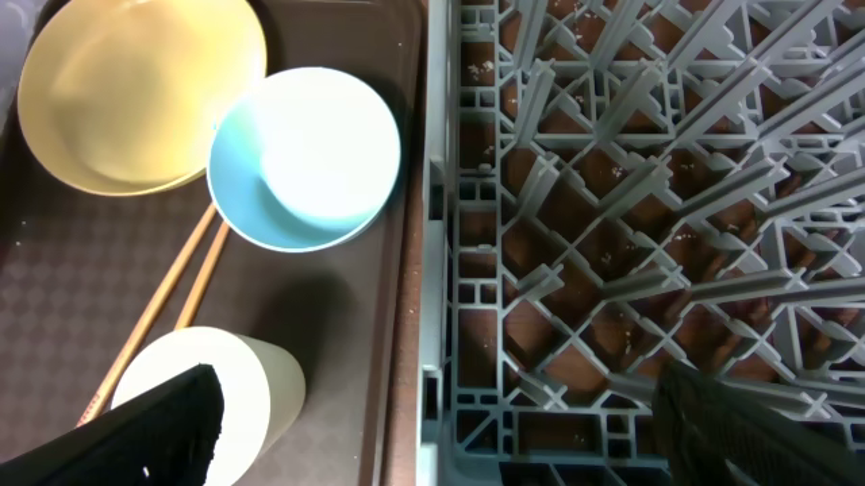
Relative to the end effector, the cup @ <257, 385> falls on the left.
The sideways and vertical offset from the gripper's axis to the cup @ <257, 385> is 8 centimetres left and 7 centimetres down.
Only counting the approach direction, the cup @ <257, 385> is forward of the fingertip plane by 8 centimetres.
